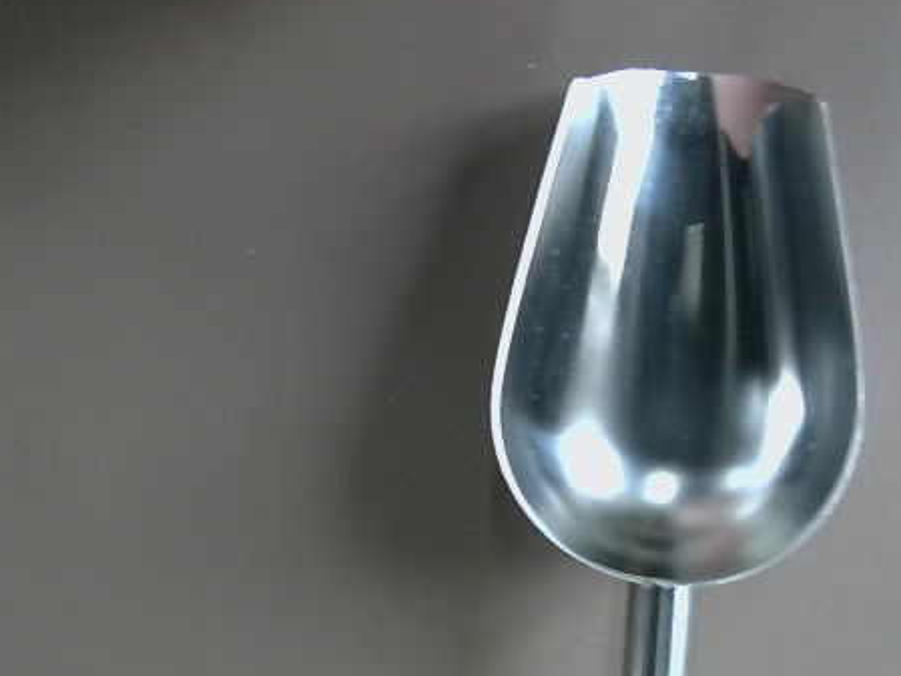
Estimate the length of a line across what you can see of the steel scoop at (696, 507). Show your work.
Real size ~ 8.5 cm
Edge pixels: (500, 468), (813, 531)
Size in pixels = sqrt((813 - 500)**2 + (531 - 468)**2) = 319 px
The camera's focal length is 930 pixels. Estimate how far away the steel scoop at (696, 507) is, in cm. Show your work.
Depth = focal length * real size / size in pixels = 930 * 8.5 / 319 = 24.8 cm
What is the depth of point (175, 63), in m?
0.28
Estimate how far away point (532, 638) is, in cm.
29.9
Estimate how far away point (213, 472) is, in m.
0.29
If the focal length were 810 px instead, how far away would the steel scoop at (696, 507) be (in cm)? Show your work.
Depth = focal length * real size / size in pixels = 810 * 8.5 / 319 = 21.6 cm
